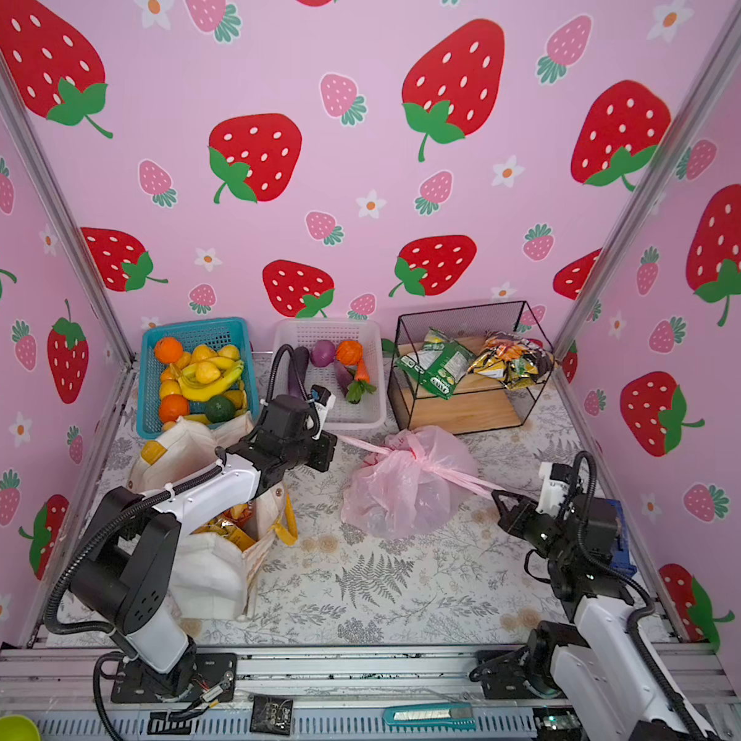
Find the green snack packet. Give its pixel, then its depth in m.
(439, 364), 0.939 m
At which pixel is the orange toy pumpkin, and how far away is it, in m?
(349, 351), 1.163 m
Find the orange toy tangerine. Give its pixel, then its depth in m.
(168, 351), 1.142 m
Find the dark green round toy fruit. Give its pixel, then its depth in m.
(218, 409), 1.018 m
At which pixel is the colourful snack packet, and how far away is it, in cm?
(517, 362), 92.4 cm
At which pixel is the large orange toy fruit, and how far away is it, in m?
(173, 405), 1.062 m
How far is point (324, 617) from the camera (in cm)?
81.9
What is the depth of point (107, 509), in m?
0.484
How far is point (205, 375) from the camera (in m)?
1.087
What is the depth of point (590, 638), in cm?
57.5
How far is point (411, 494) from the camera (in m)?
0.819
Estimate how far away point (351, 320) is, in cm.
119.3
